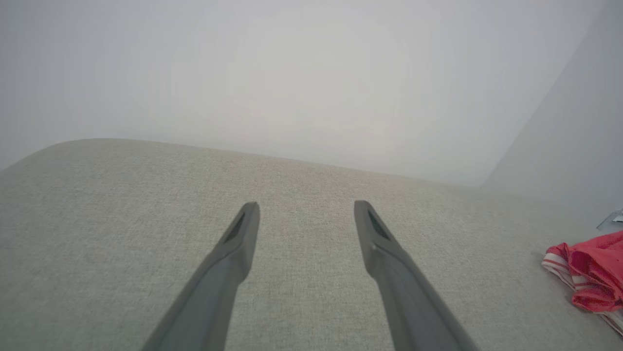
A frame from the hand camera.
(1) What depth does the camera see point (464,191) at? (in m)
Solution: about 0.401 m
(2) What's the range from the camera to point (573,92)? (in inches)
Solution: about 23.4 in
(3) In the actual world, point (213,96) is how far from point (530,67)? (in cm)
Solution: about 73.7 cm
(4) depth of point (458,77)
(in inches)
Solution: about 21.2 in
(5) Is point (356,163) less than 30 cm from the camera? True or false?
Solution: false
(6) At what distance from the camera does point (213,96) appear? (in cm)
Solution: about 48.0 cm
